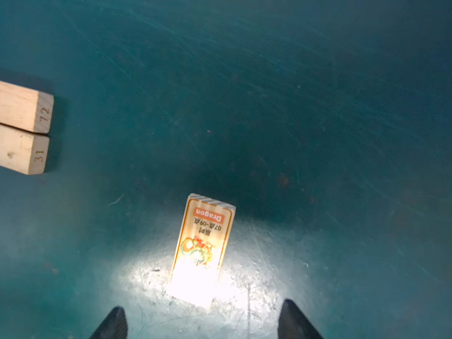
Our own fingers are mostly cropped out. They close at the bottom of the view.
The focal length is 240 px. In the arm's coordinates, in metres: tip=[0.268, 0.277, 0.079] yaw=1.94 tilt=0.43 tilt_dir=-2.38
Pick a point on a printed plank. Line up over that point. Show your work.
Printed plank: at (203, 242)
Going straight down, the gripper lands at: (206, 261)
Error right in the picture ≈ -0.001 m
Error up in the picture ≈ 0.011 m
Picture right, in the arm's axes = (cos(yaw), sin(yaw)) = (cos(1.94), sin(1.94)) = (-0.361, 0.933)
Picture up, in the arm's axes = (-sin(yaw), cos(yaw)) = (-0.933, -0.361)
Move = error right · picture right + error up · picture up = -0.001 · (-0.361, 0.933) + 0.011 · (-0.933, -0.361) = (-0.010, -0.005) m
Goal = tip + move = (0.268, 0.277) + (-0.010, -0.005) = (0.258, 0.272) m
Length of the move = √((-0.010)² + (-0.005)²) = 0.011 m
Already lined up (within 0.02 m)? 0.011 < 0.02, so yes
